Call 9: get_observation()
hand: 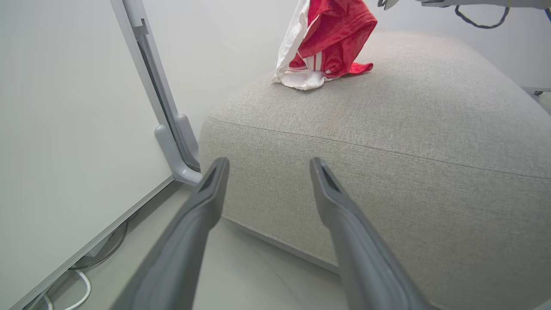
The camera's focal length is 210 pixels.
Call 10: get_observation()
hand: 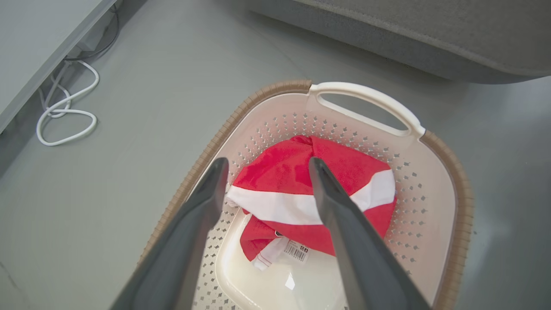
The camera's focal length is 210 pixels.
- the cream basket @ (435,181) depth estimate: 7.7 in
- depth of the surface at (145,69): 18.2 in
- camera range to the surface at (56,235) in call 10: 14.4 in
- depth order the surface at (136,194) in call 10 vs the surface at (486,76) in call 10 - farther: The surface at (136,194) in call 10
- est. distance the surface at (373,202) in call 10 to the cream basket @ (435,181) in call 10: 2.7 in
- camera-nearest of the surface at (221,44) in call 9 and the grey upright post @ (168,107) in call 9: The grey upright post @ (168,107) in call 9
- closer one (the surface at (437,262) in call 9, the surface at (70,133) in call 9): The surface at (437,262) in call 9
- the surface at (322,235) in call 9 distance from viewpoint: 12.6 in
